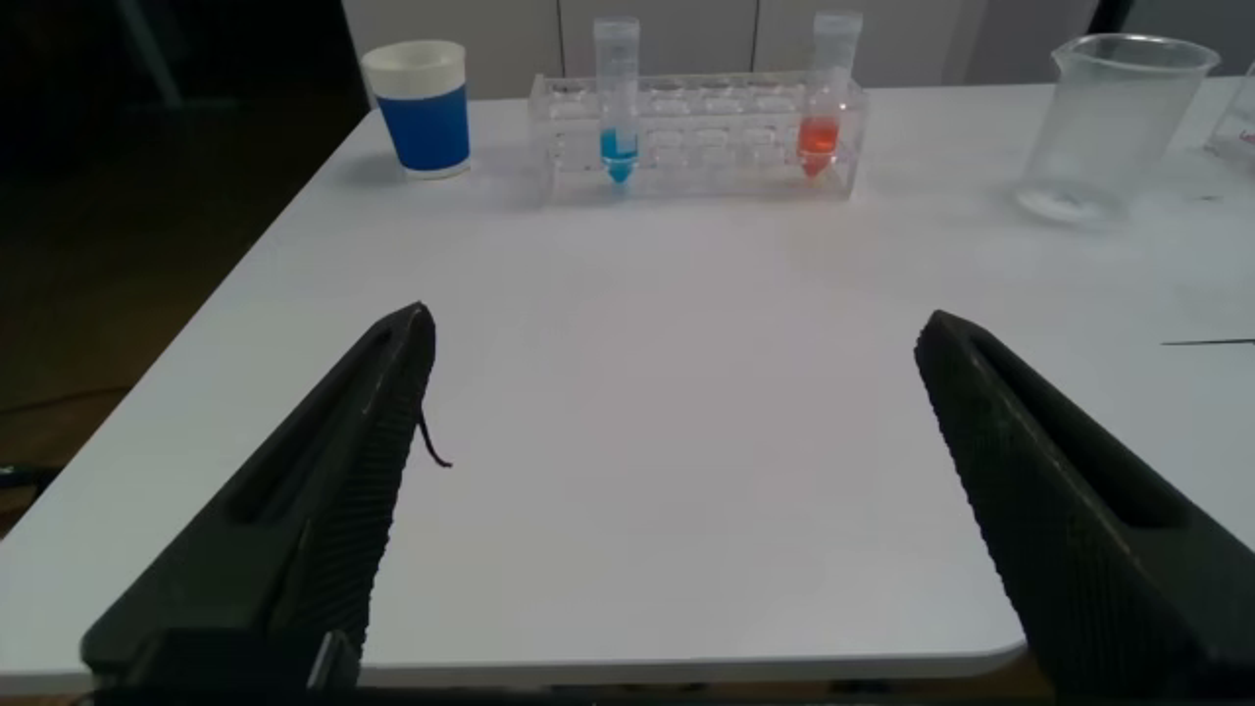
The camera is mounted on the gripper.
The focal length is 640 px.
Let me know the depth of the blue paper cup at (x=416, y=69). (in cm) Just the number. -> 45.8
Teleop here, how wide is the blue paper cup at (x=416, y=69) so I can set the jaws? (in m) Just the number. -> 0.062
